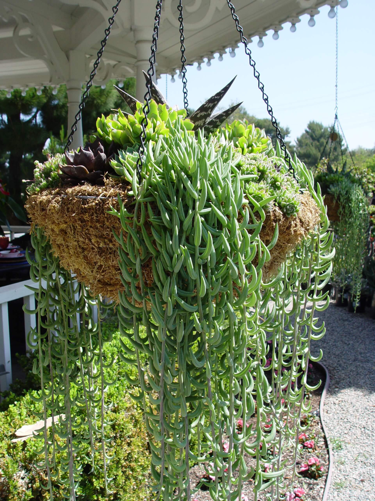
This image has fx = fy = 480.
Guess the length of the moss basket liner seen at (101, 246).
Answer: ~40.2 cm.
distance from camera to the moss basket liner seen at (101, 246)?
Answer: ~67.8 cm.
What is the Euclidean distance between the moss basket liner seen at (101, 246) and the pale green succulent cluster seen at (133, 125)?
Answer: ~19.1 cm.
